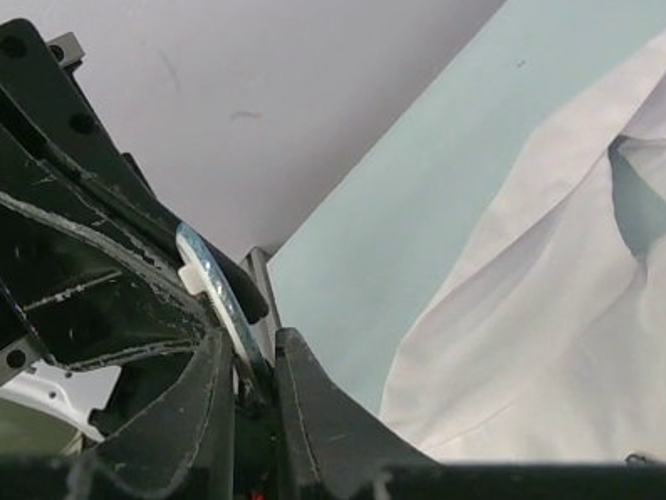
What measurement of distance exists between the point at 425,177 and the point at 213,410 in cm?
52.9

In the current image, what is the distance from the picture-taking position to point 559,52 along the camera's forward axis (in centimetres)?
55.4

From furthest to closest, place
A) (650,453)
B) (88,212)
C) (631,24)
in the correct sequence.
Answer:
1. (631,24)
2. (650,453)
3. (88,212)

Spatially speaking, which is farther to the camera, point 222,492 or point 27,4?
point 27,4

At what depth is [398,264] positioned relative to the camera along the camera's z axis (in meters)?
0.563

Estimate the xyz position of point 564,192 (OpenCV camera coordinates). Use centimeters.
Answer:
(14.0, -3.5, 41.7)

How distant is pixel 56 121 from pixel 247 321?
0.284 feet

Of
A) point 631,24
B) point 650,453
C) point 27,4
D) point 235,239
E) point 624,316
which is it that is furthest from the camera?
point 235,239

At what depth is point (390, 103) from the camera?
2.398 ft

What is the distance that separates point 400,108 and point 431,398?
394mm

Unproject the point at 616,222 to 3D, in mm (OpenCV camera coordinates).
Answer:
(156, -15, 380)

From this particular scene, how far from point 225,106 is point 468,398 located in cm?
42.2

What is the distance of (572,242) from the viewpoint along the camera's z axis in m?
0.402

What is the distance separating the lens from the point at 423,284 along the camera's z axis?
52.3cm

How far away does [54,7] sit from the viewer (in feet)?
2.005

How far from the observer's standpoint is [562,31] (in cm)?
56.6

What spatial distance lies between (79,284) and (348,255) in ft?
1.489

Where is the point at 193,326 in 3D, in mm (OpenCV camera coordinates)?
(-34, 19, 159)

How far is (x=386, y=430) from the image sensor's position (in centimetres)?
8.8

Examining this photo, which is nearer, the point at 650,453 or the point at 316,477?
the point at 316,477

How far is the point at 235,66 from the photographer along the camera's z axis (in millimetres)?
678

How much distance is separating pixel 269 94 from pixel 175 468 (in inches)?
25.99
